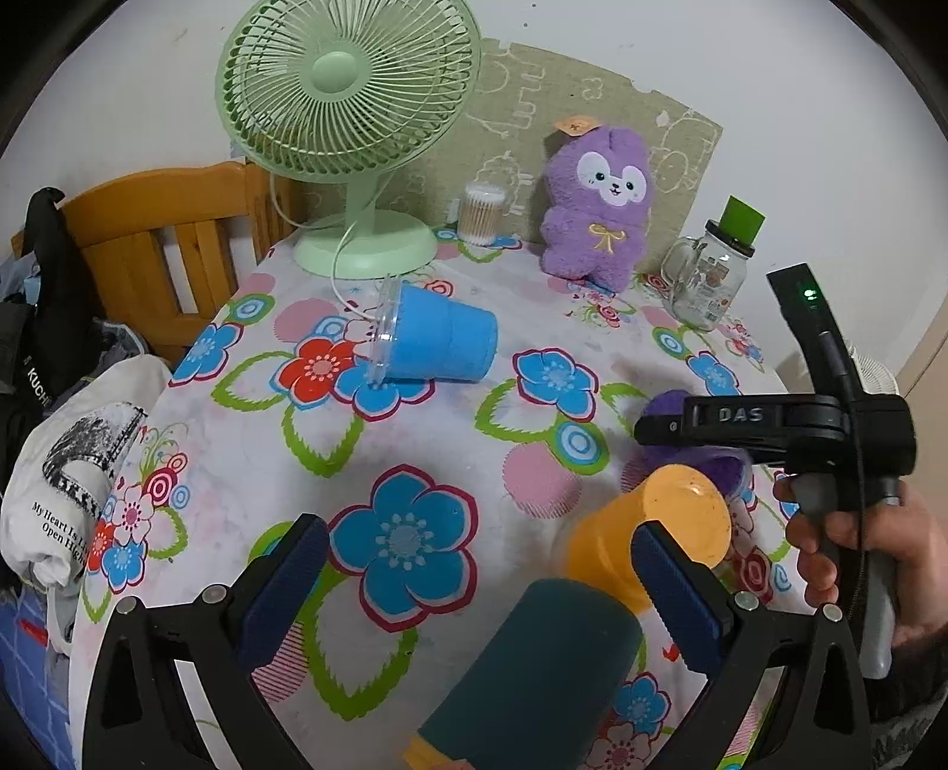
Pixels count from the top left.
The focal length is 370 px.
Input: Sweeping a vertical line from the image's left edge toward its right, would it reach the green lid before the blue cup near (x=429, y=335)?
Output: No
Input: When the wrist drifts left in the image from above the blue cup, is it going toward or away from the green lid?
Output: Away from
